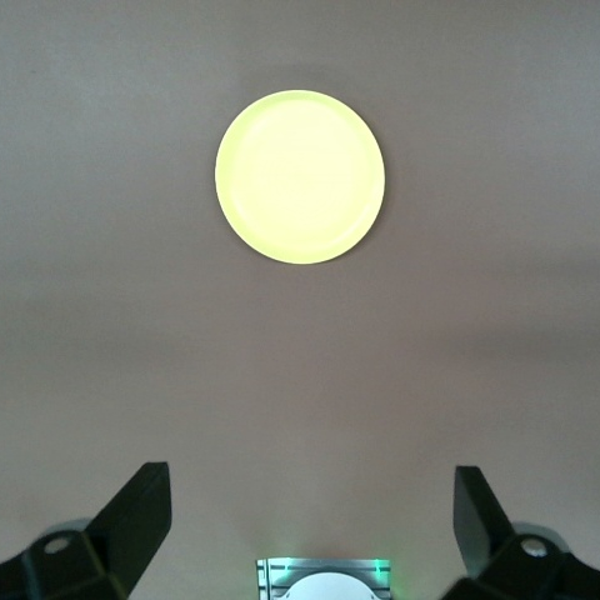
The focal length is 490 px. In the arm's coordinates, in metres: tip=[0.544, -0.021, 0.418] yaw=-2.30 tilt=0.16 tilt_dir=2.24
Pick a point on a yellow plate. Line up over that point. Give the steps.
Yellow plate: pixel (300, 174)
Going straight down, the gripper lands at: (345, 257)
Error right in the image ≈ -0.049 m
Error up in the image ≈ 0.096 m
Image right, in the arm's axes = (cos(yaw), sin(yaw)) = (cos(-2.30), sin(-2.30)) = (-0.666, -0.746)
Image up, in the arm's axes = (-sin(yaw), cos(yaw)) = (0.746, -0.666)
Move = error right × image right + error up × image up = -0.049 × (-0.666, -0.746) + 0.096 × (0.746, -0.666) = (0.104, -0.027) m
Target = tip + move = (0.544, -0.021) + (0.104, -0.027) = (0.648, -0.048) m
Length of the move = √(0.104² + (-0.027)²) = 0.107 m
Already lined up (within 0.02 m)? 0.107 ≥ 0.02, so no
